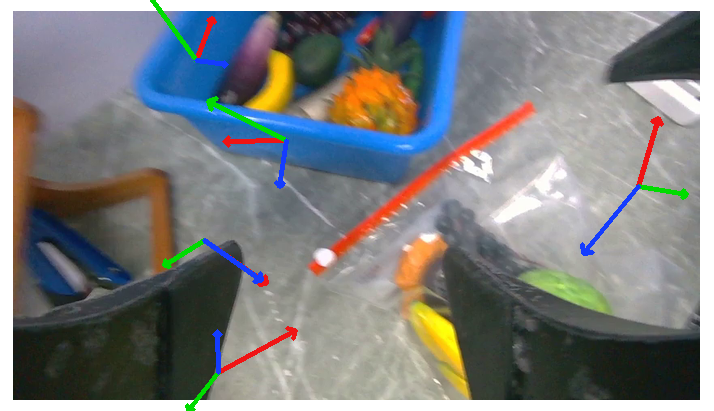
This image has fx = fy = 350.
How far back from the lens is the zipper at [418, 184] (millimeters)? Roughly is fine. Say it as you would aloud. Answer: Three hundred twenty-three millimetres.
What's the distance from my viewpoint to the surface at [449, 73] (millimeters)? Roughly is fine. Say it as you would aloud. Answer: Three hundred thirty-two millimetres.
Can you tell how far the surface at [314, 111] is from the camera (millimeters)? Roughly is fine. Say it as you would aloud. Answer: Four hundred thirteen millimetres.
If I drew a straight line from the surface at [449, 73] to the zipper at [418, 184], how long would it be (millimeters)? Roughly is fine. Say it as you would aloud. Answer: One hundred eleven millimetres.
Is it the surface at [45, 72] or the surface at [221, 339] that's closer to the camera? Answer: The surface at [221, 339].
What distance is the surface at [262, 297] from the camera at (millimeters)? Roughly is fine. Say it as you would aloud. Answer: Three hundred seventy-four millimetres.
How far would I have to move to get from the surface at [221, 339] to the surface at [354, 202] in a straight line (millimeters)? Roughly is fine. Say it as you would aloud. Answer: Two hundred ninety-nine millimetres.
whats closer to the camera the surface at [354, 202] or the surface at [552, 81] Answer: The surface at [354, 202].
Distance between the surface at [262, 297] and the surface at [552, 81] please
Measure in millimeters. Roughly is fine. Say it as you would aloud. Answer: Four hundred seventy-four millimetres.
